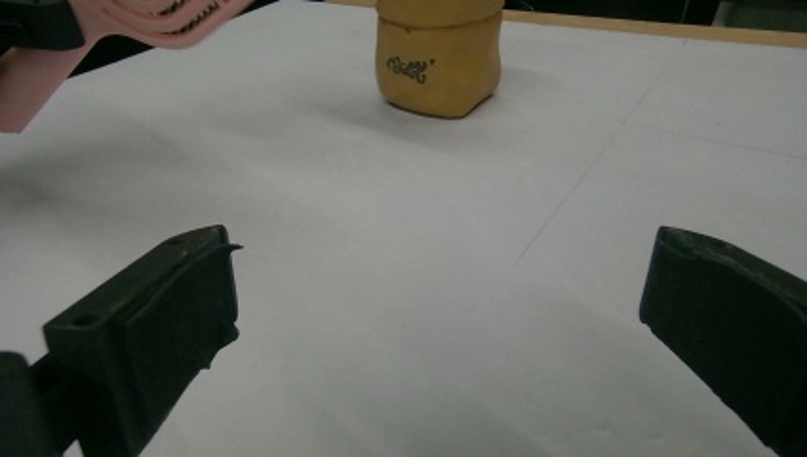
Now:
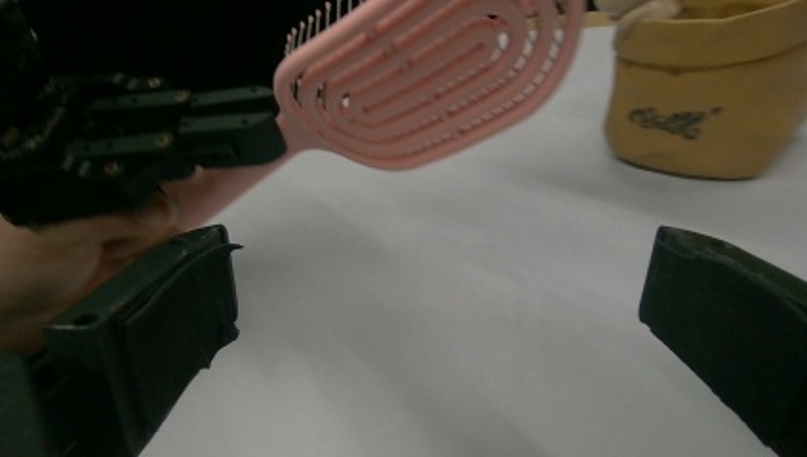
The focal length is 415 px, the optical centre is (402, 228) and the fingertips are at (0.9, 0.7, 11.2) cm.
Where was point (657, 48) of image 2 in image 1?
[396, 9]
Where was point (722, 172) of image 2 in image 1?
[443, 111]
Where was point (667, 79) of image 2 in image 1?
[404, 34]
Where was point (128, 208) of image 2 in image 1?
out of view
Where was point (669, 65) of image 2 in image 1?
[404, 24]
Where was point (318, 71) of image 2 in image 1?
out of view
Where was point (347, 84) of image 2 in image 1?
out of view
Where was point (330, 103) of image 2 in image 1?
out of view
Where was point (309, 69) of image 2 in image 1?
out of view
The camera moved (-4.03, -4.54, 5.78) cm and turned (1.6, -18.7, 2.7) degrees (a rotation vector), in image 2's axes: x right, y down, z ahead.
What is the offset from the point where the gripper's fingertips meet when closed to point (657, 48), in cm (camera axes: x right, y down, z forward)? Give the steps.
In image 1: (396, 9)
Lens distortion: small
With the camera's turn undone = (396, 9) rotated by (-1.6, 18.7, -2.7) degrees = (524, 11)
Shift in x = 524 - 657 = -133 px
Pixels from centre = 524 - 402 = 122 px
Depth = (focal length * move right - pixels from centre * move ahead) / shift = (415 * (-4.03) - 122 * 5.78) / (-133) = (-1672.45 - 705.16) / (-133) = -2377.61 / (-133) = 17.9 cm
Right of the camera = (x - centre x) * depth / focal length = (657 - 402) * 17.9 / 415 = 11.0 cm
Down from the camera = (y - centre y) * depth / focal length = (48 - 228) * 17.9 / 415 = -7.8 cm
Offset = (right, down, depth) - fingertips = (11.0, -7.8, 17.9) - (0.9, 0.7, 11.2) = (10.1, -8.5, 6.7) cm
Between the fingers? no
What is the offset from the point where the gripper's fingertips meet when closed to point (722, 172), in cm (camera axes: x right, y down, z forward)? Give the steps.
In image 1: (443, 111)
Lens distortion: small
With the camera's turn undone = (443, 111) rotated by (-1.6, 18.7, -2.7) degrees = (583, 108)
Shift in x = 583 - 722 = -139 px
Pixels from centre = 583 - 402 = 181 px
Depth = (focal length * move right - pixels from centre * move ahead) / shift = (415 * (-4.03) - 181 * 5.78) / (-139) = (-1672.45 - 1046.18) / (-139) = -2718.63 / (-139) = 19.6 cm
Right of the camera ≈ 15.3 cm
Down from the camera ≈ -2.7 cm
Offset = (right, down, depth) - fingertips = (15.3, -2.7, 19.6) - (0.9, 0.7, 11.2) = (14.4, -3.4, 8.4) cm
Between the fingers? no
